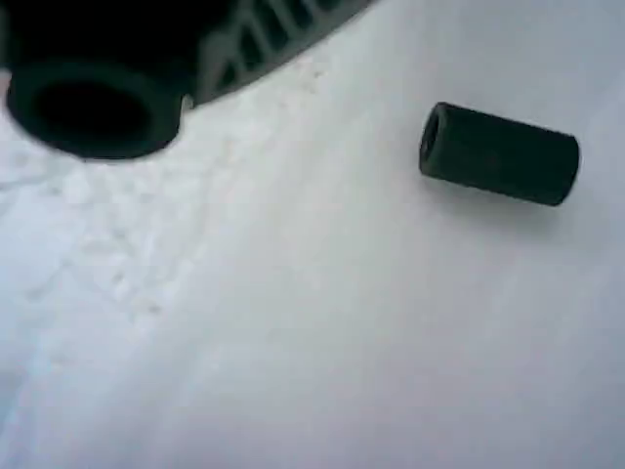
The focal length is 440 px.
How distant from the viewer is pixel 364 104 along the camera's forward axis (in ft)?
0.72

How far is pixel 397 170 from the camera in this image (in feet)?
0.74

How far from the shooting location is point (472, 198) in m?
0.23

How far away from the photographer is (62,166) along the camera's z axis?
227 millimetres

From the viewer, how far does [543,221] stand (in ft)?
0.76

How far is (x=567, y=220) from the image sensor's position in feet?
0.76

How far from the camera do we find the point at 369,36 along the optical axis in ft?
0.70

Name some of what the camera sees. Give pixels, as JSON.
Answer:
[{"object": "black sleeve", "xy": [93, 108]}]

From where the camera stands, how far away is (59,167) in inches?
8.95
